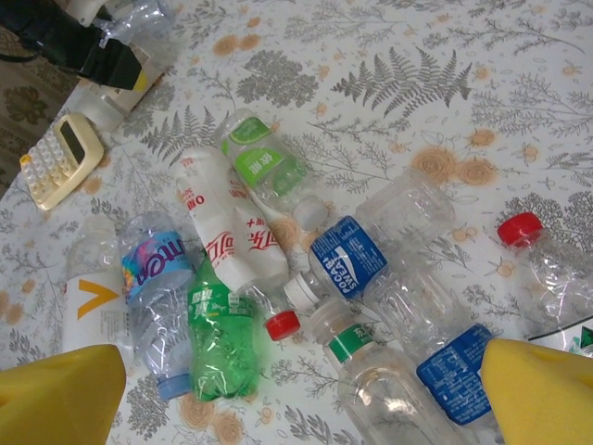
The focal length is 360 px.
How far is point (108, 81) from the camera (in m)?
0.47
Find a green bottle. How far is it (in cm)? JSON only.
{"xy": [217, 334], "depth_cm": 32.4}
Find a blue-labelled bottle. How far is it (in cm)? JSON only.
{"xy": [348, 260], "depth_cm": 30.0}
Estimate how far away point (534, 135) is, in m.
0.35
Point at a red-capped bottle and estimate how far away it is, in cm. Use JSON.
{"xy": [533, 250], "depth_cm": 29.9}
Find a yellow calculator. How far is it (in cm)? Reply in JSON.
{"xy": [56, 158], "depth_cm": 54.1}
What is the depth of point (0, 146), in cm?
62.4
